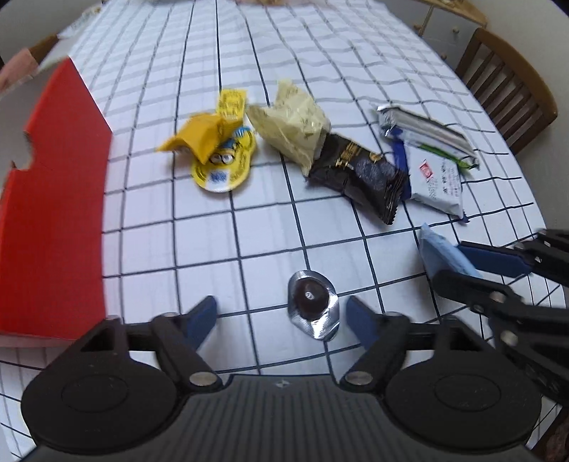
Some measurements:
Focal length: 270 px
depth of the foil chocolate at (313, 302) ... 167 mm
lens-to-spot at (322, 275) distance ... 181 mm
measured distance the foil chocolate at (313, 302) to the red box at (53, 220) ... 177 mm
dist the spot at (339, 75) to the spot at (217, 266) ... 256 mm
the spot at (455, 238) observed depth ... 201 mm
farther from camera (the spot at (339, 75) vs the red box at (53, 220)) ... the spot at (339, 75)
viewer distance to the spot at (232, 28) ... 306 mm
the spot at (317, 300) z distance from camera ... 168 mm
